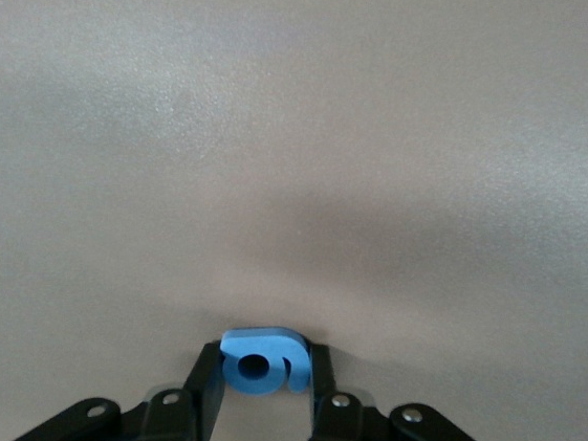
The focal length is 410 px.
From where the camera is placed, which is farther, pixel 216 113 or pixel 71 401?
pixel 71 401

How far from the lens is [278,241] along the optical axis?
151 mm

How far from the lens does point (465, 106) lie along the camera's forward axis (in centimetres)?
13.9

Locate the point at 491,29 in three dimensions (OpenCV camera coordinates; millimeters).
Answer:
(66, -64, 135)

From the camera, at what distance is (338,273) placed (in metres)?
0.15

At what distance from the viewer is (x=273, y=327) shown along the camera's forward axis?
155mm

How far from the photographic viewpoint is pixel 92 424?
0.11 meters

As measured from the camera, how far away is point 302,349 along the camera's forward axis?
0.480 ft

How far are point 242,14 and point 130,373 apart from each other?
0.473ft

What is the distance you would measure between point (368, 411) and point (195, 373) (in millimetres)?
59

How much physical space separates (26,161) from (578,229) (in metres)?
0.20

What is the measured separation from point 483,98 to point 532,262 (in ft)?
0.20

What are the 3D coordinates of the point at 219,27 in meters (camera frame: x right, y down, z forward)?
(-0.026, -0.067, 0.142)

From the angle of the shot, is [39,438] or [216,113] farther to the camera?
[216,113]

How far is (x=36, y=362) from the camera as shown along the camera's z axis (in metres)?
0.17

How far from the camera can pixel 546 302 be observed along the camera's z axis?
0.15 meters

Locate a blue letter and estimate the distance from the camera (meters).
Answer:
(263, 361), 0.155 meters

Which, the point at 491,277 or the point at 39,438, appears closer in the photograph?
the point at 39,438
